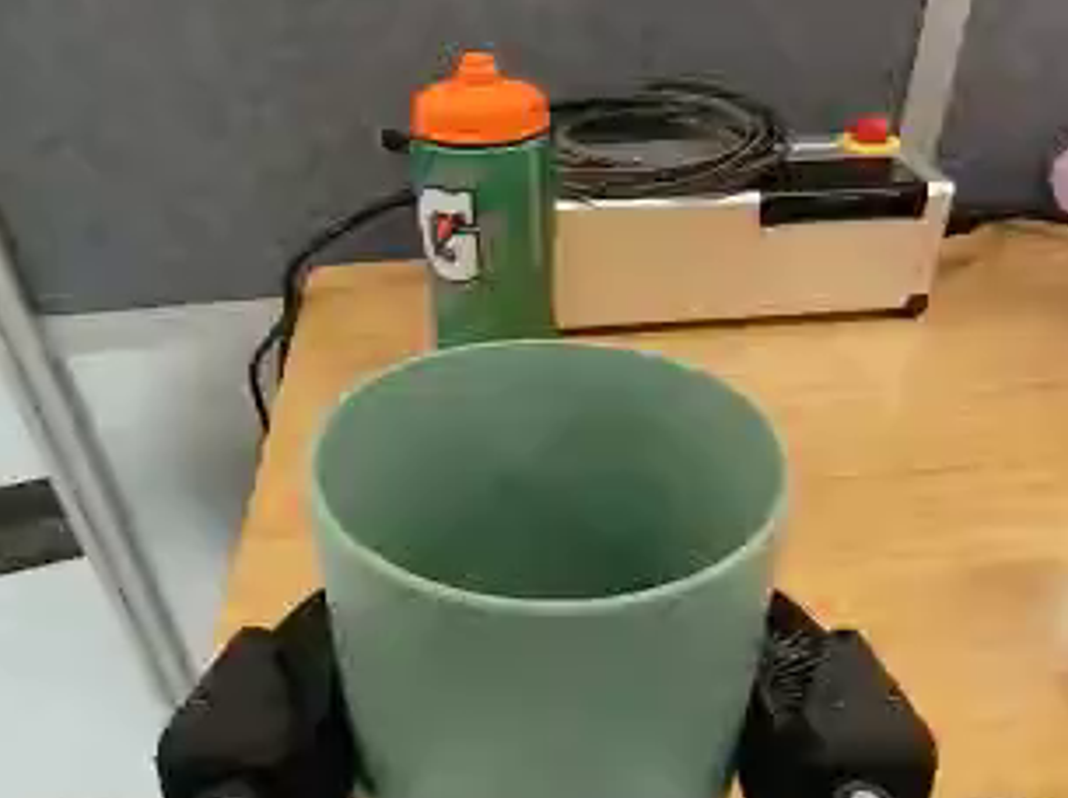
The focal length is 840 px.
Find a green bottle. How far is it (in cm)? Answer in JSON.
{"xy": [477, 124], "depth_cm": 41.7}
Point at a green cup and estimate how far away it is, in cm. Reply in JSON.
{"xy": [541, 512], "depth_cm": 17.6}
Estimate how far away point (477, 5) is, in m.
0.687
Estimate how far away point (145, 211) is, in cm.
74.1
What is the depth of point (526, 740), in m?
0.112
